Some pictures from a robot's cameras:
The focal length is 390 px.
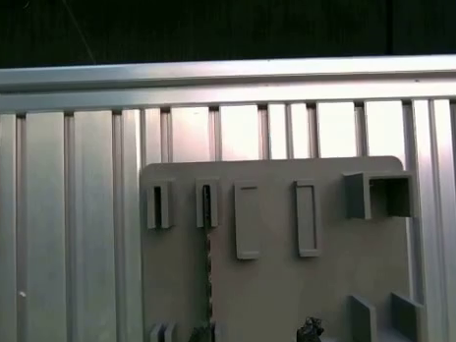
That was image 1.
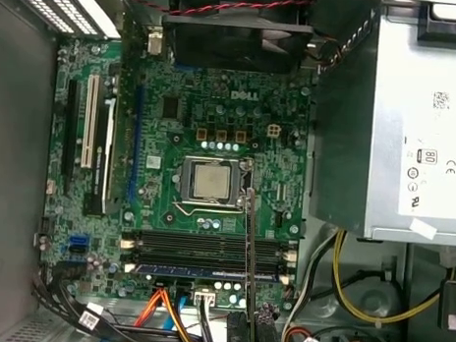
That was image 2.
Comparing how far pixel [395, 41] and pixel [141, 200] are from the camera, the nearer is pixel [395, 41].
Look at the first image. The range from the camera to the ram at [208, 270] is 29.8 centimetres.
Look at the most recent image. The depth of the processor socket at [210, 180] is 36.3 centimetres.
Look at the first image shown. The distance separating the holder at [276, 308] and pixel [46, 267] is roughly 18.5 centimetres.
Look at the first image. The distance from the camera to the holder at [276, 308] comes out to 30.1 centimetres.
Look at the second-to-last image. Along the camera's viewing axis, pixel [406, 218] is 31.6 centimetres out.
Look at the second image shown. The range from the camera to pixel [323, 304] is 37.7 centimetres.
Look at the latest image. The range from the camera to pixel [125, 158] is 33.0 centimetres.
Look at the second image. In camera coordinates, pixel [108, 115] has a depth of 29.9 centimetres.
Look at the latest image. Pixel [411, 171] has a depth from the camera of 22.9 centimetres.
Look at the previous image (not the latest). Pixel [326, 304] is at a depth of 30.2 centimetres.
